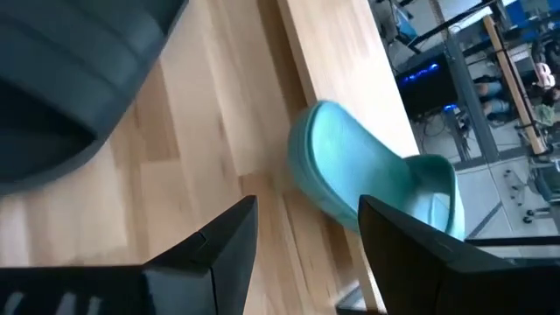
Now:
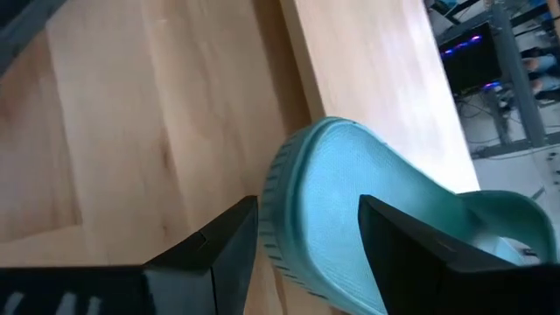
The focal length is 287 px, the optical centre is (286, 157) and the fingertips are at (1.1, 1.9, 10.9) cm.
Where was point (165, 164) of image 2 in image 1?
[221, 134]
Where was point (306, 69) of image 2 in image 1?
[303, 72]
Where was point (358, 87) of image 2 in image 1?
[337, 87]
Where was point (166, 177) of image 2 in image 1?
[222, 141]
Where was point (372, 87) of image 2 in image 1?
[346, 88]
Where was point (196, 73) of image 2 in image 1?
[235, 79]
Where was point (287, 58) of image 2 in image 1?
[287, 68]
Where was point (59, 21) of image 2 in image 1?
[167, 50]
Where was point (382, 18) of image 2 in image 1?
[349, 37]
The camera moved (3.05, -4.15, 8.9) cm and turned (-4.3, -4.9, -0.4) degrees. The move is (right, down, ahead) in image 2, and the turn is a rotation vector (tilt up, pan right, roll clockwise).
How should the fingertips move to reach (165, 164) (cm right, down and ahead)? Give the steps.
Same point in image 1: (221, 134)
Lens distortion: small
Corrected for the turn = (221, 134) rotated by (4.3, 4.9, 0.4) degrees = (246, 112)
Shift in x = 246 − 165 = 81 px
Pixels from centre = 246 − 286 = -40 px
Depth = (focal length × move right − pixels from centre × move ahead) ÷ shift = (287 × 3.05 − (-40) × 8.9) ÷ 81 = (875.35 − (-356)) ÷ 81 = 1231.35 ÷ 81 = 15.2 cm
Right of the camera = (x − centre x) × depth ÷ focal length = (165 − 286) × 15.2 ÷ 287 = -6.4 cm
Down from the camera = (y − centre y) × depth ÷ focal length = (164 − 157) × 15.2 ÷ 287 = 0.4 cm
From the fingertips = (right, down, depth) − fingertips = (-6.4, 0.4, 15.2) − (1.1, 1.9, 10.9) = (-7.5, -1.5, 4.3) cm
Would the fingertips close on that exact spot? no
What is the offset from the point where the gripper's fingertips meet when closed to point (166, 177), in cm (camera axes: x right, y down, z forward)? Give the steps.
Same point in image 1: (222, 141)
Lens distortion: small
Corrected for the turn = (222, 141) rotated by (4.3, 4.9, 0.4) degrees = (247, 119)
Shift in x = 247 − 166 = 81 px
Pixels from centre = 247 − 286 = -39 px
Depth = (focal length × move right − pixels from centre × move ahead) ÷ shift = (287 × 3.05 − (-39) × 8.9) ÷ 81 = (875.35 − (-347.1)) ÷ 81 = 1222.45 ÷ 81 = 15.1 cm
Right of the camera = (x − centre x) × depth ÷ focal length = (166 − 286) × 15.1 ÷ 287 = -6.3 cm
Down from the camera = (y − centre y) × depth ÷ focal length = (177 − 157) × 15.1 ÷ 287 = 1.1 cm
From the fingertips = (right, down, depth) − fingertips = (-6.3, 1.1, 15.1) − (1.1, 1.9, 10.9) = (-7.4, -0.8, 4.2) cm
Would the fingertips close on that exact spot? no
